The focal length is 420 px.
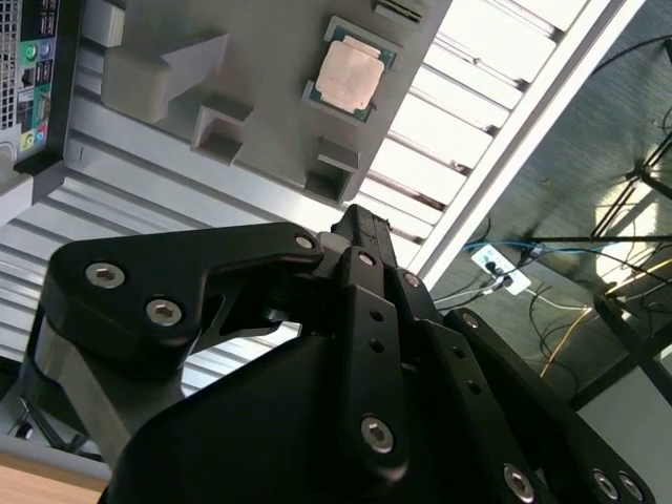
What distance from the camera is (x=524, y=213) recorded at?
4.233 ft

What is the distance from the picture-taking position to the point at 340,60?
0.302 m

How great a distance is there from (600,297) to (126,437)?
64.37 inches

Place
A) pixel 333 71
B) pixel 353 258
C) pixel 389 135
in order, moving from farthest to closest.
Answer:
pixel 389 135
pixel 333 71
pixel 353 258

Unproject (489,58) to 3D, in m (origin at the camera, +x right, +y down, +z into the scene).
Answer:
(0.120, -0.148, 0.318)

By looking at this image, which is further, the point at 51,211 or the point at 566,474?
the point at 51,211

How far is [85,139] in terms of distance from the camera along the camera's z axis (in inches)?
14.30

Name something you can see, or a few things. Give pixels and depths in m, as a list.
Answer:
- cpu [349, 77]: 0.308 m

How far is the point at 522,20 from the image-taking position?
0.303m

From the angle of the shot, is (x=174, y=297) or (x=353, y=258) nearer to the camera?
(x=174, y=297)

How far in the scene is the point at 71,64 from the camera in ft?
1.029

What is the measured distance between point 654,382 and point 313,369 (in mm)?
1428

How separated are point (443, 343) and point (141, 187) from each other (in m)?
0.366

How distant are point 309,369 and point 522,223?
1368mm

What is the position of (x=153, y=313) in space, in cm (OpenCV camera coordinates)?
(-3.0, 1.1, 7.0)

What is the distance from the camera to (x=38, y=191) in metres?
0.337

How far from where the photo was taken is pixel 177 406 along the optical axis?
6.1 cm

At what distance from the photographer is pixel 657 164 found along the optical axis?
117.8 cm
